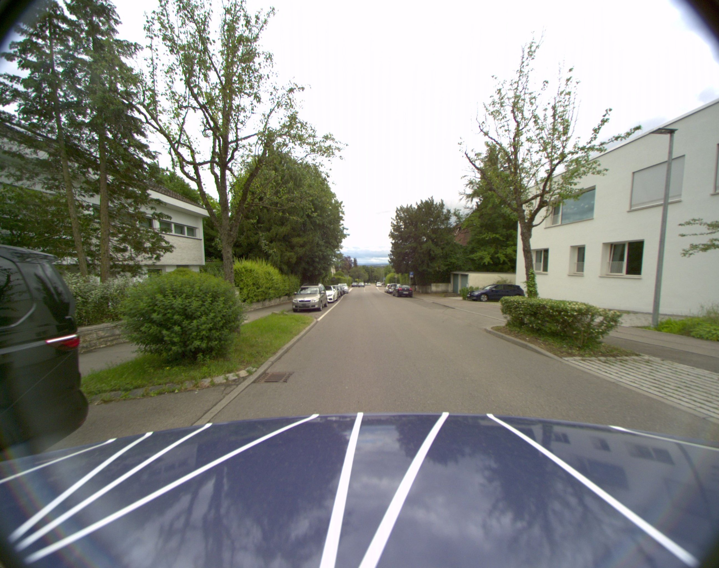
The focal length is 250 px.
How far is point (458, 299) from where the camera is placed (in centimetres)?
2299

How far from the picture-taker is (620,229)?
521 inches

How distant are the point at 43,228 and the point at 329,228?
20.1m

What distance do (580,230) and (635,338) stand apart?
37.1 feet

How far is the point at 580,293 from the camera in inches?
617

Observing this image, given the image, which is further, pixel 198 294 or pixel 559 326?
pixel 559 326

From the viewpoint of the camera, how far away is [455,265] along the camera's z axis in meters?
29.7

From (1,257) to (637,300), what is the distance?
2506cm

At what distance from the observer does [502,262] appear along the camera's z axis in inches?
1259

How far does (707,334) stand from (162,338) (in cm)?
1220

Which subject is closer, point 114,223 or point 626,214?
point 114,223

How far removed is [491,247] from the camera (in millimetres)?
29217

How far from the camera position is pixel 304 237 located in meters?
21.8

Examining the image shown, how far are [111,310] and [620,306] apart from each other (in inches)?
782

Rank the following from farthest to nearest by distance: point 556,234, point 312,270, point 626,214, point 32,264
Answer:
point 312,270
point 556,234
point 626,214
point 32,264

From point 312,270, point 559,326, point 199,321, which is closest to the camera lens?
point 199,321

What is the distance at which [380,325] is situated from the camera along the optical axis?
9.51 m

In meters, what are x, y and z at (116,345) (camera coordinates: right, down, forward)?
(-3.63, 0.87, 3.74)

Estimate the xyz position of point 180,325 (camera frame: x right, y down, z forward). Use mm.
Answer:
(-2897, 625, 4066)

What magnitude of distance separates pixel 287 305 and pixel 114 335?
15.7 m

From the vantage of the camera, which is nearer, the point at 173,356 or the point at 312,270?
the point at 173,356

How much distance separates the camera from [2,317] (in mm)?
1763

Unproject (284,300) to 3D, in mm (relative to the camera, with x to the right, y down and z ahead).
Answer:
(-6227, 1119, 20503)
